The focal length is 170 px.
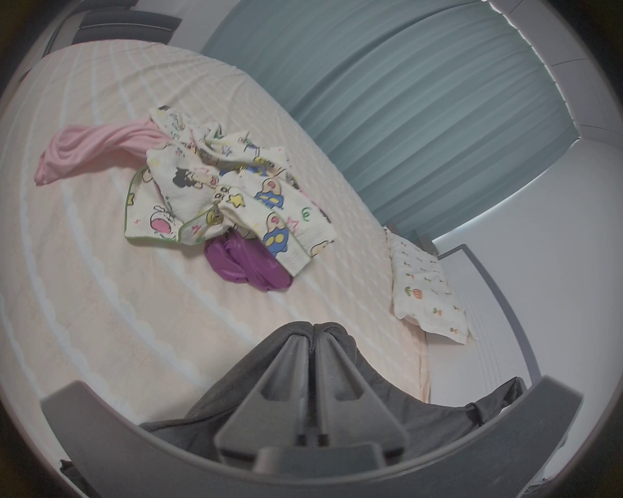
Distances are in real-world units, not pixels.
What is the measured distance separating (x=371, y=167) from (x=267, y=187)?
1.278m

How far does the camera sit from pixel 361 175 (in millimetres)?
1288

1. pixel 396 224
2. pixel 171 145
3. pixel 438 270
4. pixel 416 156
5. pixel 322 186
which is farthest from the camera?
pixel 396 224

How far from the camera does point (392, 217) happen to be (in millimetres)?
1386

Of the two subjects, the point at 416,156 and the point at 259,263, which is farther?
the point at 416,156

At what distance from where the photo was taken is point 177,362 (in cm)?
12.2

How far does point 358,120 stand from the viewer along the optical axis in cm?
107.3

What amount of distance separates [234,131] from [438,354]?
1109mm

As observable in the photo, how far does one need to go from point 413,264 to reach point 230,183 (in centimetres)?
88.5

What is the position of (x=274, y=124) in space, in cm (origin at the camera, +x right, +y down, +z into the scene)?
(-15.9, -53.9, 62.1)

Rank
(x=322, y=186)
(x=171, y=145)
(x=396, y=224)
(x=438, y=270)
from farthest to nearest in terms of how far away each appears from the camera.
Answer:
(x=396, y=224)
(x=438, y=270)
(x=322, y=186)
(x=171, y=145)

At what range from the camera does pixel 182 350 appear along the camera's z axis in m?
0.133

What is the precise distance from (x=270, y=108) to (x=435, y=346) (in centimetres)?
143.7

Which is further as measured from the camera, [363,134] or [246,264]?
[363,134]

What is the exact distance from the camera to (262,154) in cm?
22.0

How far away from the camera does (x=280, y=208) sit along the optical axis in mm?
213

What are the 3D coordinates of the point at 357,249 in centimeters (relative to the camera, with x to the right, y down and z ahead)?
(16.3, 0.3, 57.5)

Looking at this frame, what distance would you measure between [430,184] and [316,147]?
0.948 m

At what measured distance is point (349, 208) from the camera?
0.747m

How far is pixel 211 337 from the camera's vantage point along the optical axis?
0.531 ft

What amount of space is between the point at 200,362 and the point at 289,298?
0.163m

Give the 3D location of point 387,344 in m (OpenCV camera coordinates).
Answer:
(0.221, 0.278, 0.421)

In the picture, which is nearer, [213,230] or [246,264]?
[213,230]
